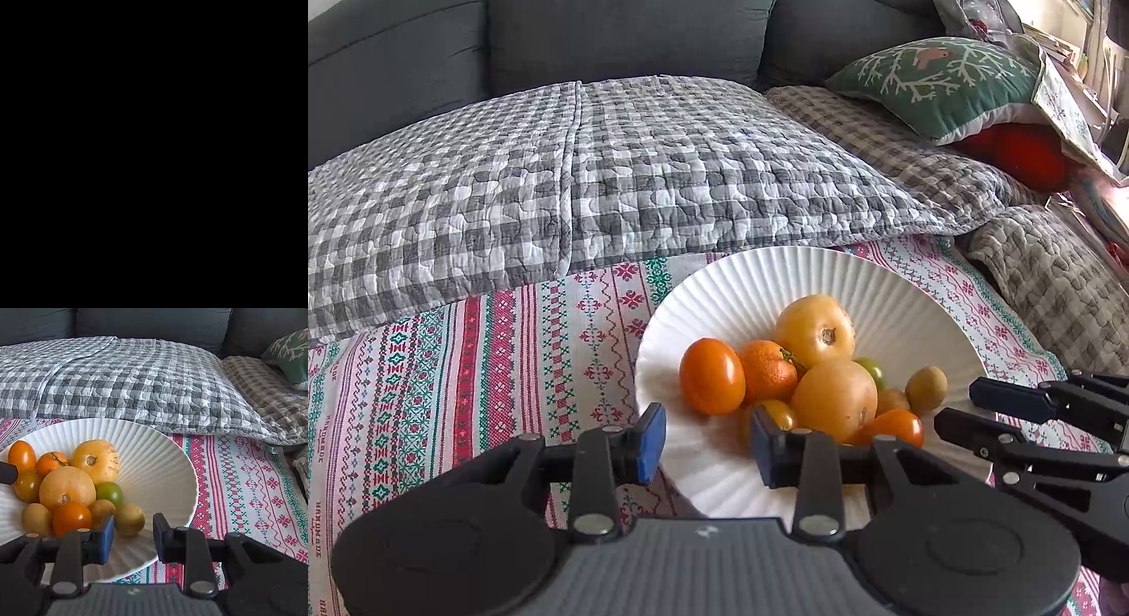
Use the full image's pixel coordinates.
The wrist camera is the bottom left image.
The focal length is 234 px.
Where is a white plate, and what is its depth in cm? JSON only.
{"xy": [166, 453], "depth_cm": 24.4}
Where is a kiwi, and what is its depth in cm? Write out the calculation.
Position in the image: (130, 519)
Endpoints: (128, 503), (131, 535)
Apparent size = √((131 − 128)² + (535 − 503)²) = 32 px
Real size ≈ 2.1 cm
Depth = focal length × real size ÷ apparent size = 234 × 2.1 ÷ 32 = 15.4 cm
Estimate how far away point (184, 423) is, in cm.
31.7
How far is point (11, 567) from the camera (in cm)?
6.2
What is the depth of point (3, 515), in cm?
18.5
